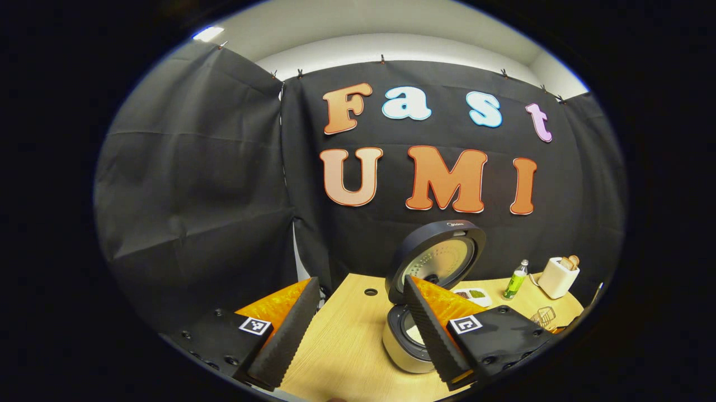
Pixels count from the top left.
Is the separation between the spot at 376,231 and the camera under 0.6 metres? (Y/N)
N
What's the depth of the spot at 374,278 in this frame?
About 0.804 metres.
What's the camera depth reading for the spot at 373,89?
I'd estimate 0.722 metres.
